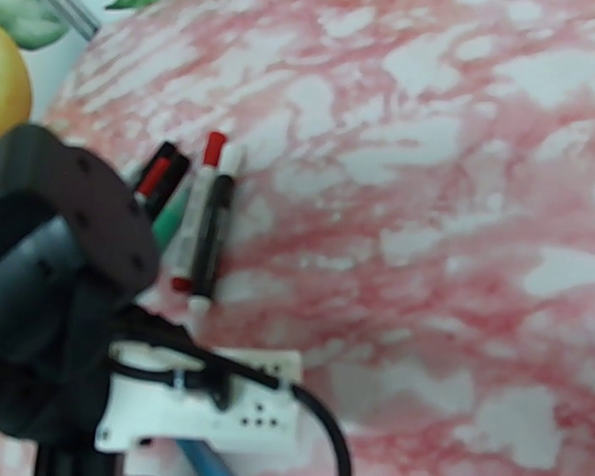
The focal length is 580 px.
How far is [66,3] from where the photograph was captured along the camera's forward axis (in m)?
0.834

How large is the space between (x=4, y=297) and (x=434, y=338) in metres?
0.216

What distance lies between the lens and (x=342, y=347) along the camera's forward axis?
12.62 inches

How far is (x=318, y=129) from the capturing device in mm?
428

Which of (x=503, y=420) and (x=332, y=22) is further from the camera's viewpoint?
(x=332, y=22)

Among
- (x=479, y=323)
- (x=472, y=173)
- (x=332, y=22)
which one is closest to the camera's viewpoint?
(x=479, y=323)

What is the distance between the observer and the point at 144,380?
0.783ft

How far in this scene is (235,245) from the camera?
0.406 m

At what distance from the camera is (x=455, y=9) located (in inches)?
16.94

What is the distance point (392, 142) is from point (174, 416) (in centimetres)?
23.8

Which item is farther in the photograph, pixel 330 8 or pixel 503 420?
pixel 330 8

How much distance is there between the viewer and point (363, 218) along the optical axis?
14.27 inches

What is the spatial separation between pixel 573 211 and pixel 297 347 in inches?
7.07

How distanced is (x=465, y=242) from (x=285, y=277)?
0.119 m

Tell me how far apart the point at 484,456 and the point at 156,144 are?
413mm

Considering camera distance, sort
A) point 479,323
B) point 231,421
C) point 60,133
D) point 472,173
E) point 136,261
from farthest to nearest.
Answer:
1. point 60,133
2. point 472,173
3. point 479,323
4. point 231,421
5. point 136,261

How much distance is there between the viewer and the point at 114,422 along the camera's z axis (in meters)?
0.239

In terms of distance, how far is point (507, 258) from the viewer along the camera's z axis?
0.976ft

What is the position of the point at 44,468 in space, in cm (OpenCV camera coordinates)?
(-12.9, 11.4, 24.7)

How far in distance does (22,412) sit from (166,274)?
22.3cm

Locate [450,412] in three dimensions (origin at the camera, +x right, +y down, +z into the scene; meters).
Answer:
(0.077, 0.087, 0.269)

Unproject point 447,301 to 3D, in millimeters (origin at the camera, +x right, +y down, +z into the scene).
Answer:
(82, 34, 303)

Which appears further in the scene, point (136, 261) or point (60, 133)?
point (60, 133)
